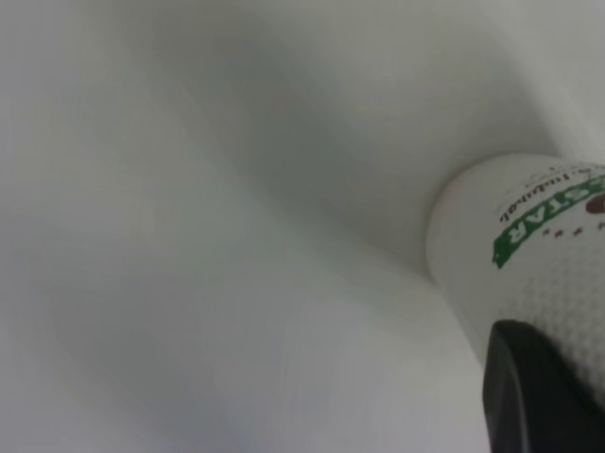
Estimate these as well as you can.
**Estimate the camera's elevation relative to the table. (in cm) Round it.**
Approx. 21 cm

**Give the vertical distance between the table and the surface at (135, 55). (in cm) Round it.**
Approx. 0 cm

